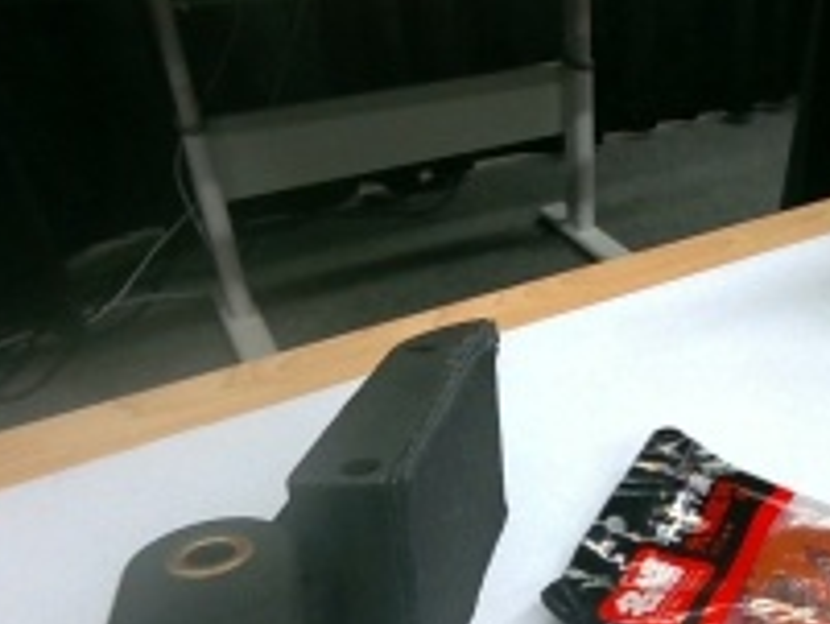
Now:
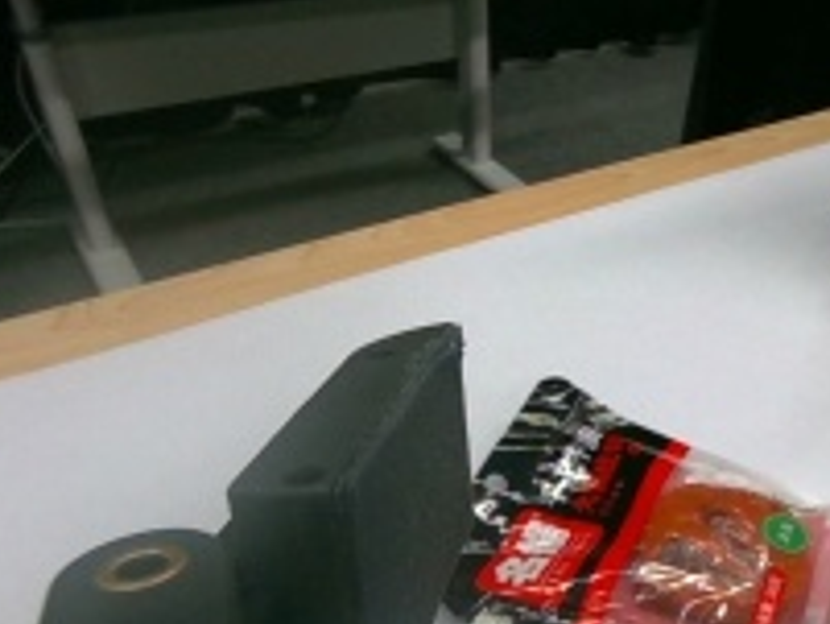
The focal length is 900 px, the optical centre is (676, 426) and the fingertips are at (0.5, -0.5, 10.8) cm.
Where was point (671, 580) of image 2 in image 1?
[778, 614]
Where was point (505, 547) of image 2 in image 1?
[625, 582]
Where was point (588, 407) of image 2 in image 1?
[699, 455]
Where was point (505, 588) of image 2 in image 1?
[625, 619]
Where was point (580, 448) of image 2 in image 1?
[691, 493]
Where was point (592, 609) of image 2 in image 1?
out of view
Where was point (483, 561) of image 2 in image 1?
[604, 594]
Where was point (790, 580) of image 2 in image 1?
out of view
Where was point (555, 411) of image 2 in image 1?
[668, 459]
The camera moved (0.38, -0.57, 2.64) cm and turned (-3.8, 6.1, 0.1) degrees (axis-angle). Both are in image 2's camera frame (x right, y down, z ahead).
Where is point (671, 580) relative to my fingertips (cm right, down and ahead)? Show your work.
In image 1: (778, 614)
Lens distortion: small
With the camera's turn undone = (778, 614) rotated by (3.8, -6.1, -0.1) degrees = (681, 551)
Shift in y = 551 - 580 = -29 px
Pixels from centre = 551 - 426 = 125 px
Depth = (focal length * move down - pixels from centre * move ahead) / shift = (900 * (-0.57) - 125 * 2.64) / (-29) = (-513 - 330) / (-29) = -843 / (-29) = 29.1 cm
Right of the camera = (x - centre x) * depth / focal length = (671 - 676) * 29.1 / 900 = -0.2 cm
Down from the camera = (y - centre y) * depth / focal length = (580 - 426) * 29.1 / 900 = 5.0 cm
From the fingertips = (right, down, depth) - fingertips = (-0.2, 5.0, 29.1) - (0.5, -0.5, 10.8) = (-0.7, 5.5, 18.3) cm
Would closing now pinch that exact spot? no
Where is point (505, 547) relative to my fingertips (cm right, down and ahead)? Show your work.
In image 1: (625, 582)
Lens distortion: small
With the camera's turn undone = (625, 582) rotated by (3.8, -6.1, -0.1) degrees = (529, 523)
Shift in x = 529 - 505 = 24 px
Pixels from centre = 529 - 676 = -147 px
Depth = (focal length * move right - pixels from centre * move ahead) / shift = (900 * 0.38 - (-147) * 2.64) / 24 = (342 - (-388.08)) / 24 = 730.08 / 24 = 30.4 cm
Right of the camera = (x - centre x) * depth / focal length = (505 - 676) * 30.4 / 900 = -5.8 cm
Down from the camera = (y - centre y) * depth / focal length = (547 - 426) * 30.4 / 900 = 4.1 cm
From the fingertips = (right, down, depth) - fingertips = (-5.8, 4.1, 30.4) - (0.5, -0.5, 10.8) = (-6.3, 4.6, 19.6) cm
Would closing now pinch that exact spot? no
